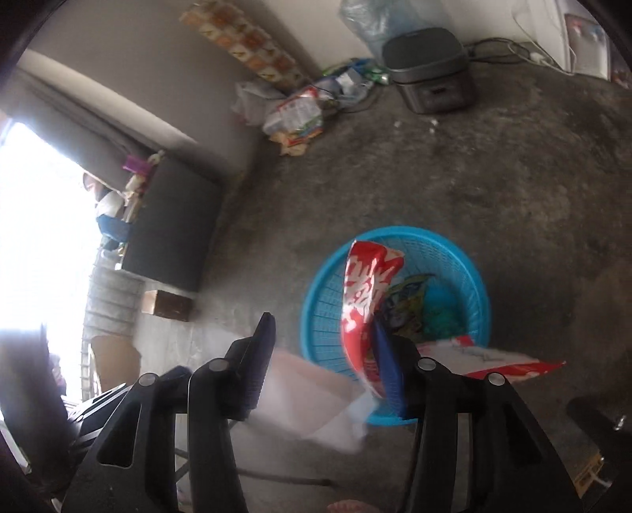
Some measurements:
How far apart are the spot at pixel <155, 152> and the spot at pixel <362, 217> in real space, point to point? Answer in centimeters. About 111.3 centimeters.
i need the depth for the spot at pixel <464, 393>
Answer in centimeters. Around 6.1 centimeters.
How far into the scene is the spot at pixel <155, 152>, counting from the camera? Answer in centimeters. It's roughly 94.2 centimeters from the lens.
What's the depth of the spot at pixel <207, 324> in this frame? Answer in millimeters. Roughly 897 millimeters from the viewpoint.
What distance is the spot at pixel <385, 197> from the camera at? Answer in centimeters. It's roughly 58.3 centimeters from the lens.
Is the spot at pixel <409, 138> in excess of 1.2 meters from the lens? No
